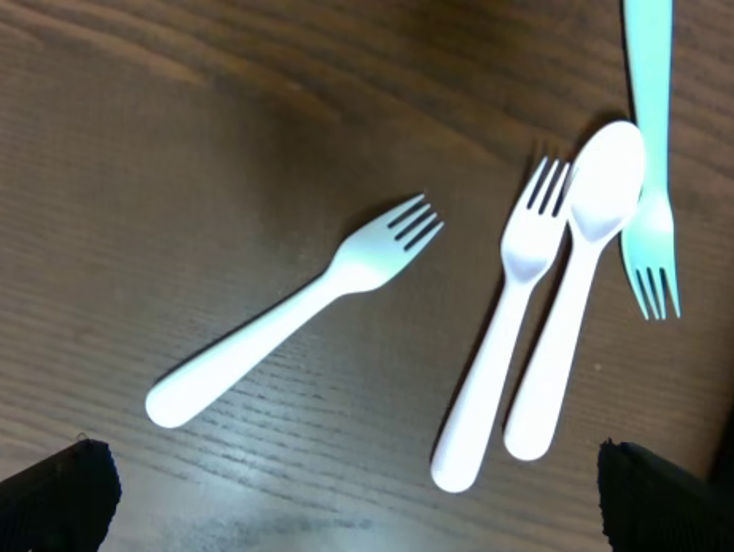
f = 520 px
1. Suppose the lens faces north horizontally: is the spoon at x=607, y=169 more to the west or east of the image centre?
East
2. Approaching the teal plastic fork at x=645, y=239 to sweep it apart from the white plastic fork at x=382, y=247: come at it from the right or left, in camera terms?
Left
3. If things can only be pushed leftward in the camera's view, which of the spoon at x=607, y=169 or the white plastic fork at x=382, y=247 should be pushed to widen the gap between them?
The white plastic fork
